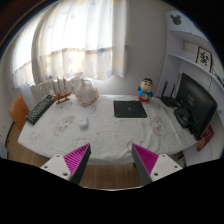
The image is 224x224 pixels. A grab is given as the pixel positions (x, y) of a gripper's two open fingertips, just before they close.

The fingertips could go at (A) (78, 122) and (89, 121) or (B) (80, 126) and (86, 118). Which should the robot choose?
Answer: A

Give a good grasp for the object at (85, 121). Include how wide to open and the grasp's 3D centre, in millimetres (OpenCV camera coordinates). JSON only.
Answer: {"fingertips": [[77, 122], [89, 121]], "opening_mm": 75, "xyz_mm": [-179, 66, 529]}

